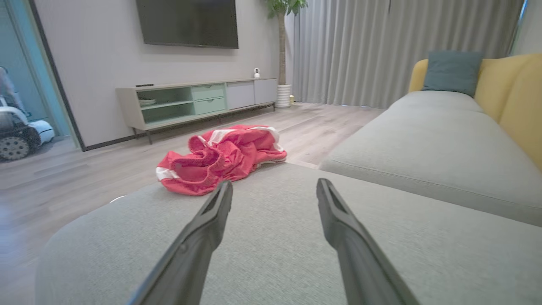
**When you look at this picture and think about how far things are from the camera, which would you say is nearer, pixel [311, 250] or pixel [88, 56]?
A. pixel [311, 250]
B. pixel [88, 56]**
A

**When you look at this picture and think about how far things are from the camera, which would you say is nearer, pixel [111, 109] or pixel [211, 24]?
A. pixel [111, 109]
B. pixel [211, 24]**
A

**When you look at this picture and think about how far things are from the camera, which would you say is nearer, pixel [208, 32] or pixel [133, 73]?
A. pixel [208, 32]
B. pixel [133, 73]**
B

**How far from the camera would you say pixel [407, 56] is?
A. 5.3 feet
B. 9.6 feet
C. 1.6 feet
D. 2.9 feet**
B

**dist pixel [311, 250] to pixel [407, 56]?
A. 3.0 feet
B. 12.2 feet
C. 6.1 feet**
B

